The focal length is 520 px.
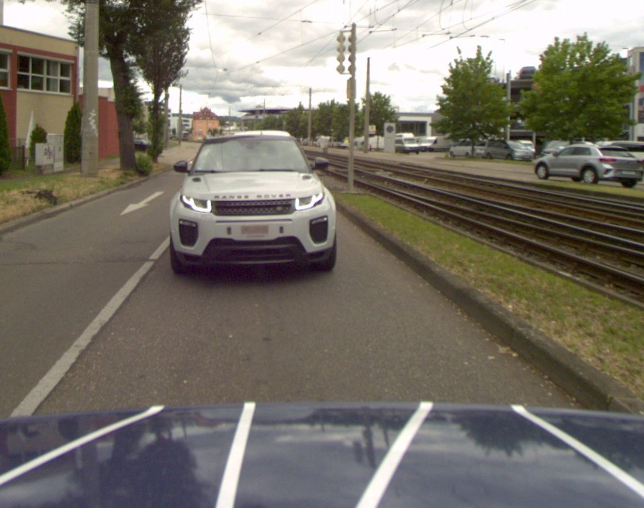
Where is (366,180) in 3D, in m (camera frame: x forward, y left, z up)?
(21.35, -1.70, 3.01)

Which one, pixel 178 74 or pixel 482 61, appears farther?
pixel 482 61

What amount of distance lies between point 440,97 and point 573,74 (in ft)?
52.9

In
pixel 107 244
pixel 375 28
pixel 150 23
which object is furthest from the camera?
pixel 375 28

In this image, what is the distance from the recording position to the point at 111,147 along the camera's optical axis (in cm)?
3410

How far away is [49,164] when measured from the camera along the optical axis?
19445 millimetres

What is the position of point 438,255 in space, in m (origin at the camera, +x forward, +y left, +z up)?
(7.11, -1.44, 0.03)

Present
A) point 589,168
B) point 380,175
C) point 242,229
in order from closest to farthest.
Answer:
point 242,229 → point 589,168 → point 380,175

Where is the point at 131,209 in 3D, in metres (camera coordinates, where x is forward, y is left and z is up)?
(12.46, 4.72, 1.05)

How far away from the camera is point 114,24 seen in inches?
694

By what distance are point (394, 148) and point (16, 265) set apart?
6001cm

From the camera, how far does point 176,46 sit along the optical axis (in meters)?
24.7

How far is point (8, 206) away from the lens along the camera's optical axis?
33.5 ft

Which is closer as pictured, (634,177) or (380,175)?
(634,177)

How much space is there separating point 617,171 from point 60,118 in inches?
1032

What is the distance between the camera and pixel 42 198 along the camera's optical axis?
10969mm

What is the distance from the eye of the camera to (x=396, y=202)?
14.3 metres

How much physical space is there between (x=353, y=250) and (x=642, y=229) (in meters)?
5.99

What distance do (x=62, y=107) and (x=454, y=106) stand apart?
31045 mm

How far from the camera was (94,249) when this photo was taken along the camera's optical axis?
7.94 meters

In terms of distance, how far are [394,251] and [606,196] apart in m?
10.8

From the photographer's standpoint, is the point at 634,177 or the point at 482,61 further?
the point at 482,61

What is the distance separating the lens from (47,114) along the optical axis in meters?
25.9
